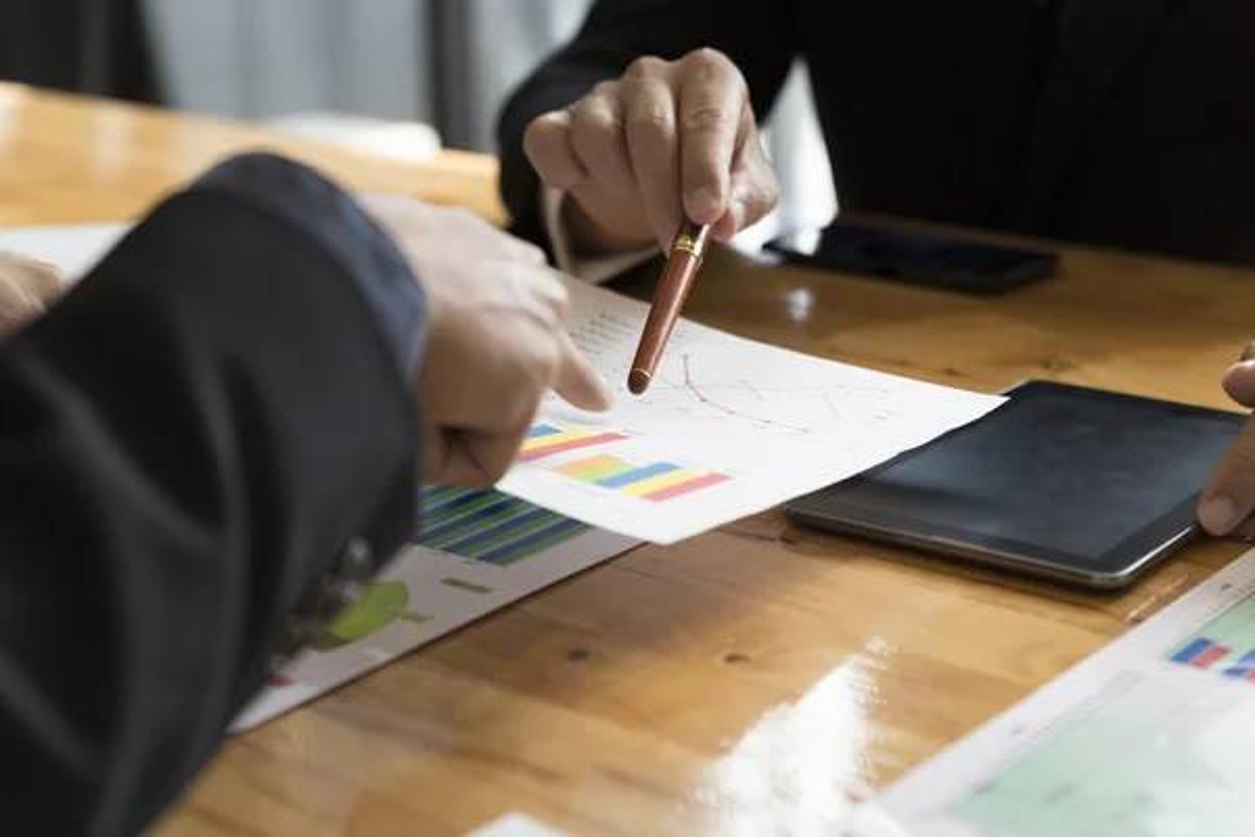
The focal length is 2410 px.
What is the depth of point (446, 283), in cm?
96.5
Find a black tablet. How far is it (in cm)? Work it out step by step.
Location: (1044, 486)
Edges: (789, 515), (1220, 457)
Size in pixels = √((1220 - 789)² + (515 - 457)²) = 435 px
Real size ≈ 20.7 cm
Depth = focal length × real size / size in pixels = 2410 × 20.7 / 435 = 114.7 cm
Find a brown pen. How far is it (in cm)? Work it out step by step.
Location: (668, 302)
Edges: (632, 394), (697, 224)
Size in pixels = √((697 - 632)² + (394 - 224)²) = 182 px
Real size ≈ 9.4 cm
Depth = focal length × real size / size in pixels = 2410 × 9.4 / 182 = 124.5 cm
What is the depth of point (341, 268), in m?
0.891
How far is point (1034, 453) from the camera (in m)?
1.192
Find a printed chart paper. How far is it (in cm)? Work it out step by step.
Location: (716, 427)
Edges: (528, 440), (1000, 402)
Size in pixels = √((1000 - 528)² + (440 - 402)²) = 474 px
Real size ≈ 22.5 cm
Depth = focal length × real size / size in pixels = 2410 × 22.5 / 474 = 114.4 cm
